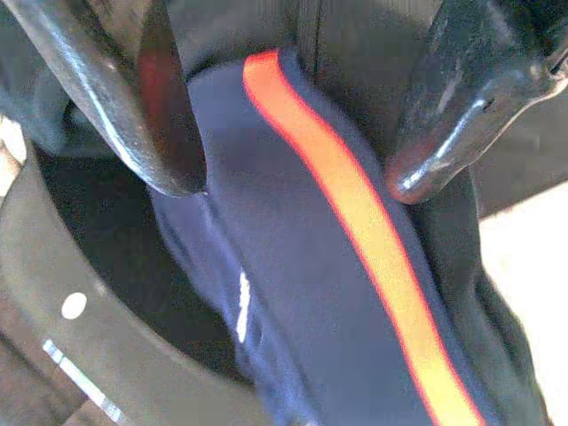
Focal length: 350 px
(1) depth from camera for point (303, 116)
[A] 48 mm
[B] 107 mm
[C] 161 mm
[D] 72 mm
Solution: [B] 107 mm
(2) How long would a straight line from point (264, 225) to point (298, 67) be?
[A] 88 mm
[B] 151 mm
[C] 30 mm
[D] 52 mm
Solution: [D] 52 mm
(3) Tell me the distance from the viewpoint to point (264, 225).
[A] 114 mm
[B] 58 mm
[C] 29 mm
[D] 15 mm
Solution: [A] 114 mm
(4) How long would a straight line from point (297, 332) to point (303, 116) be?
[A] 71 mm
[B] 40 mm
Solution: [A] 71 mm
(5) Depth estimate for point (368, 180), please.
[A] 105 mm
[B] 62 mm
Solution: [A] 105 mm
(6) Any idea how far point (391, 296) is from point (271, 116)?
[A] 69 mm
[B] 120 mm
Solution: [A] 69 mm
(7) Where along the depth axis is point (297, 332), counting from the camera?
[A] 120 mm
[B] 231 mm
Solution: [A] 120 mm
